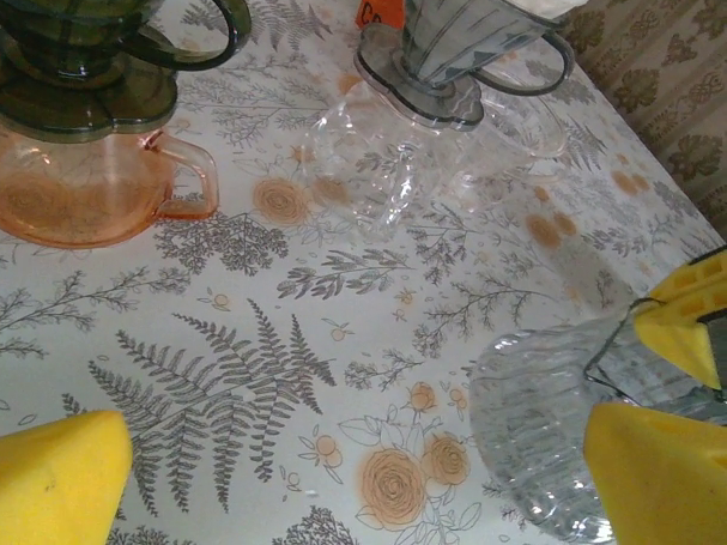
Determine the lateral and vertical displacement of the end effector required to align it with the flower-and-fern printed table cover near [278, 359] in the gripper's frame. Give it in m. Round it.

Move 0.04 meters left and 0.10 meters down.

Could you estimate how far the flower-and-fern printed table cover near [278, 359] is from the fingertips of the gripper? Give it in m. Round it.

It's 0.18 meters.

